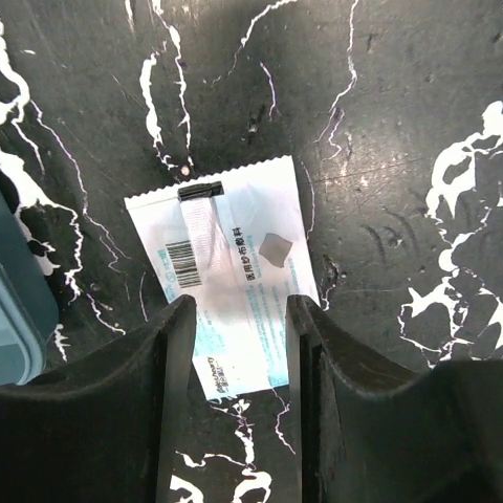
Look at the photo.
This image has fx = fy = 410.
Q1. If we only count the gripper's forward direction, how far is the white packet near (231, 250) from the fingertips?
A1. 0.7 in

